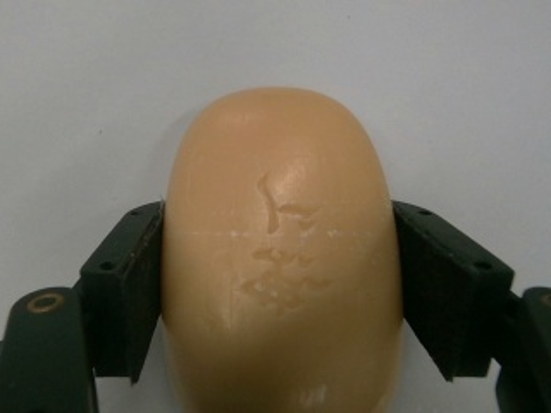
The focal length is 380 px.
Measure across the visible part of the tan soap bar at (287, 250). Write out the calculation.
Physical size ≈ 4.9 cm
Endpoints: (164, 250), (396, 250)
Size in pixels = 396 - 164 = 232 px
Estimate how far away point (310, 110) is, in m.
0.085
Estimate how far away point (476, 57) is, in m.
0.125
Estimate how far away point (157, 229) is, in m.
0.083
